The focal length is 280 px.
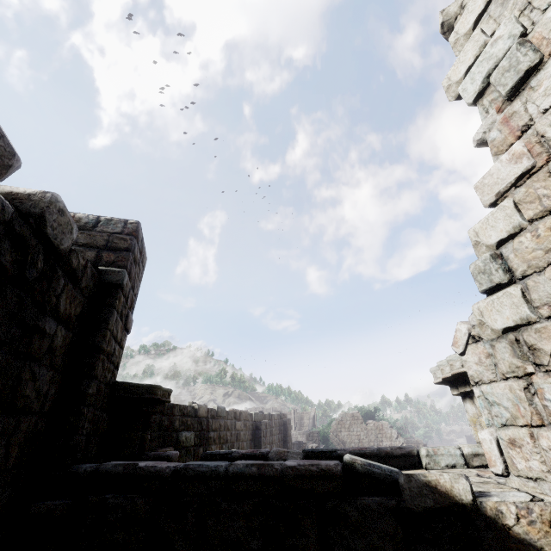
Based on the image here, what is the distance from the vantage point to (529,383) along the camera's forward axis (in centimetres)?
256

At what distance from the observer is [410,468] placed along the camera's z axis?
3.89m

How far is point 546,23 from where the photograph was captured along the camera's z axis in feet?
8.22

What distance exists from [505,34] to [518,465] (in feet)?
14.1

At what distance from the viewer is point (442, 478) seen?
2430 millimetres

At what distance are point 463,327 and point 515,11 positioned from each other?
334 centimetres

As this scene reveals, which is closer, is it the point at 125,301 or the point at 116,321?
the point at 116,321

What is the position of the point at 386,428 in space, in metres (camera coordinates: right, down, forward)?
(8.34, 11.52, 20.77)

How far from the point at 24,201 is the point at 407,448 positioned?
552 centimetres

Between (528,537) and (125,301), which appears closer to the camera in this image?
(528,537)

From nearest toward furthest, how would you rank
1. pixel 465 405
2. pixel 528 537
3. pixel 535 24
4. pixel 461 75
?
1. pixel 528 537
2. pixel 535 24
3. pixel 461 75
4. pixel 465 405

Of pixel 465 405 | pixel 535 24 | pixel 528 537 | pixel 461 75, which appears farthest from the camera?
pixel 465 405

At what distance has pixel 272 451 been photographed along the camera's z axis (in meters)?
4.39

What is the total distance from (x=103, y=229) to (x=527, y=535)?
20.3 ft

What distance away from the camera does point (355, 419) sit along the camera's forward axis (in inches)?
849

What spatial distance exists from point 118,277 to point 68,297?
1006 mm

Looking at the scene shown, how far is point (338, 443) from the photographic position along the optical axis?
829 inches

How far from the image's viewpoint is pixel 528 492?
2.44 m

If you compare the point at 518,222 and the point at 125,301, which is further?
the point at 125,301

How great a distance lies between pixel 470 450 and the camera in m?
3.82

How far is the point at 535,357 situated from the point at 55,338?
16.1 ft

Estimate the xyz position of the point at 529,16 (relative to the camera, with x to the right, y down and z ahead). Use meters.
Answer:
(2.45, -2.49, 2.65)

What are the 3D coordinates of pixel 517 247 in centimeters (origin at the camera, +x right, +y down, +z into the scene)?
(238, -27, 270)
